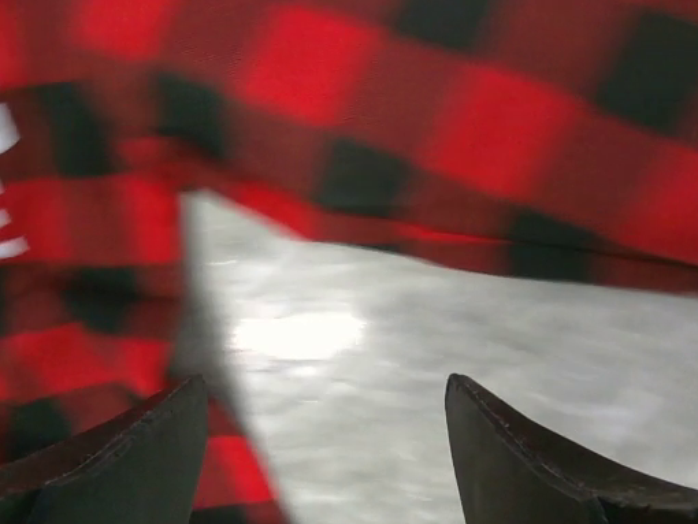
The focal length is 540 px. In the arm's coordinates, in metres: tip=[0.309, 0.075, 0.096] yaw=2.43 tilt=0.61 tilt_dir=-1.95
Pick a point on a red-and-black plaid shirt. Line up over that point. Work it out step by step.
Red-and-black plaid shirt: pixel (548, 137)
Going straight down, the gripper lands at: (378, 305)
Offset right in the image ≈ 0.059 m
Offset up in the image ≈ 0.067 m
Image right, in the arm's axes = (cos(yaw), sin(yaw)) = (cos(2.43), sin(2.43)) = (-0.757, 0.653)
Image up, in the arm's axes = (-sin(yaw), cos(yaw)) = (-0.653, -0.757)
Move = offset right × image right + offset up × image up = 0.059 × (-0.757, 0.653) + 0.067 × (-0.653, -0.757) = (-0.088, -0.012) m
Target = tip + move = (0.309, 0.075) + (-0.088, -0.012) = (0.221, 0.063) m
Length of the move = √((-0.088)² + (-0.012)²) = 0.089 m
Lined up before the move (within 0.02 m)? 0.089 ≥ 0.02, so no
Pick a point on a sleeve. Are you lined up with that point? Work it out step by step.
Sleeve: pixel (356, 118)
Going straight down, the gripper lands at: (378, 305)
Offset right in the image ≈ -0.006 m
Offset up in the image ≈ 0.073 m
Image right, in the arm's axes = (cos(yaw), sin(yaw)) = (cos(2.43), sin(2.43)) = (-0.757, 0.653)
Image up, in the arm's axes = (-sin(yaw), cos(yaw)) = (-0.653, -0.757)
Move = offset right × image right + offset up × image up = -0.006 × (-0.757, 0.653) + 0.073 × (-0.653, -0.757) = (-0.043, -0.059) m
Target = tip + move = (0.309, 0.075) + (-0.043, -0.059) = (0.266, 0.016) m
Length of the move = √((-0.043)² + (-0.059)²) = 0.073 m
Lined up (within 0.02 m)? 0.073 ≥ 0.02, so no
